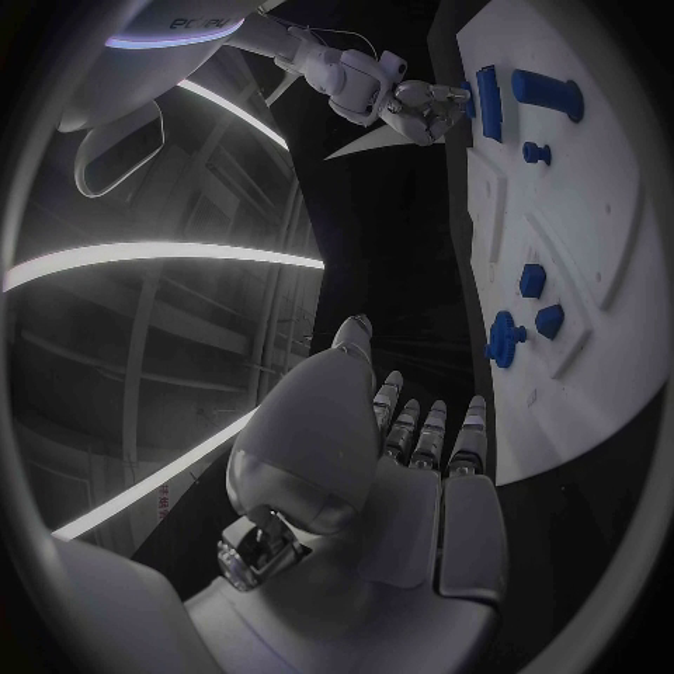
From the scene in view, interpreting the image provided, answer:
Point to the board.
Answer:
(605, 169)

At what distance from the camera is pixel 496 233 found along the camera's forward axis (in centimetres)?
18.5

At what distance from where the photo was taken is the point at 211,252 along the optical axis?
1318 mm

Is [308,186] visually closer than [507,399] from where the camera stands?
No

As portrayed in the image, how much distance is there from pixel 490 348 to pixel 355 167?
1324 mm

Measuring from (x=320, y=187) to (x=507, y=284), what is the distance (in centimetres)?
156.6

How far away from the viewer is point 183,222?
170.4 cm

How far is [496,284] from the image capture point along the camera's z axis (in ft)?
0.706

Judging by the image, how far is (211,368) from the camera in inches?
84.39

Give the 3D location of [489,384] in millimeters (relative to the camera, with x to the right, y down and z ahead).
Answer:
(254, 64, 259)

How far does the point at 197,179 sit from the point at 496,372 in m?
3.074

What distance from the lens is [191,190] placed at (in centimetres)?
169.8

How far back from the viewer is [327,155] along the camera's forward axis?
114.2 cm

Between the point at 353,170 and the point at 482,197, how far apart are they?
122.9 cm

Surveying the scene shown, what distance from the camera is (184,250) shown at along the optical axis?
1120 mm

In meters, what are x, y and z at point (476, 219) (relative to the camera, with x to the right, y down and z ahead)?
(0.225, -0.155, 0.241)

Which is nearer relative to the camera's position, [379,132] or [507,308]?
[507,308]

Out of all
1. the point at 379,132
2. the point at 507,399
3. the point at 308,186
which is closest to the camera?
the point at 507,399
